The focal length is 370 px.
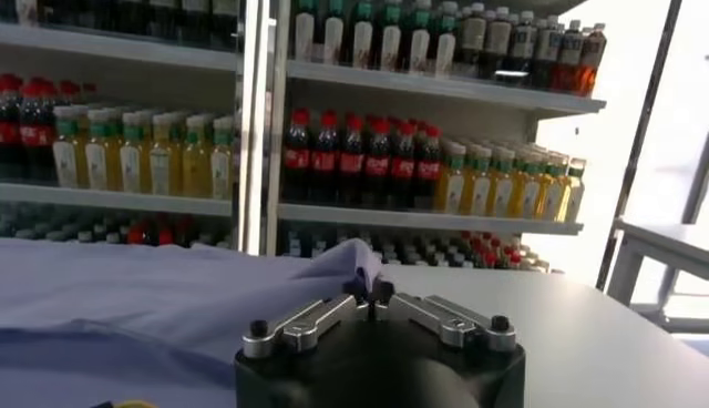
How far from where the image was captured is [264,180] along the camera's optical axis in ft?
2.922

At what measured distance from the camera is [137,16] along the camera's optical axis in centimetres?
86.6

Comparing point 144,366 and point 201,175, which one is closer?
point 144,366

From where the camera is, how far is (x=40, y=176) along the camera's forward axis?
2.922ft

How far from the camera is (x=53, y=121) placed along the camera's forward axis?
34.46 inches

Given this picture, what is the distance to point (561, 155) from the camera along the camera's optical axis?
1.107 metres

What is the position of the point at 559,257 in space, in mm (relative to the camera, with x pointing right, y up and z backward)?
(967, -237, -1757)

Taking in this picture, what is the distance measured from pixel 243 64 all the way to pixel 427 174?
1.717ft

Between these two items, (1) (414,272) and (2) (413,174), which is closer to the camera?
(1) (414,272)

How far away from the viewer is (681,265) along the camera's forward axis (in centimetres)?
75.0

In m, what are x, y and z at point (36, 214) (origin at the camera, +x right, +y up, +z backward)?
(-0.949, -0.018, -1.069)

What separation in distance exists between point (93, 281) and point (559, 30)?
3.795ft

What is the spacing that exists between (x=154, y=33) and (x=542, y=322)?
1004mm

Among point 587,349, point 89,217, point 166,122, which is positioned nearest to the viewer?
point 587,349

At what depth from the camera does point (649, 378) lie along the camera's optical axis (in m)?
0.283

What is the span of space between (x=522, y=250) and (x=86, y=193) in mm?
1298

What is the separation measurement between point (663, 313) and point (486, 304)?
232.3cm

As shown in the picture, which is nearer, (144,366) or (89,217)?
(144,366)

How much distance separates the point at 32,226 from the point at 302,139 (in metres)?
0.806

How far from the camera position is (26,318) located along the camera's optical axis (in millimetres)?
268

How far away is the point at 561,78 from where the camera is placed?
1.014 metres

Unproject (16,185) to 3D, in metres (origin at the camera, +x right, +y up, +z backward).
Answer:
(-0.802, 0.053, -0.852)

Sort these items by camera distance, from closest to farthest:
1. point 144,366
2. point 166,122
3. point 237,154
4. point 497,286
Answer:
point 144,366 → point 497,286 → point 237,154 → point 166,122
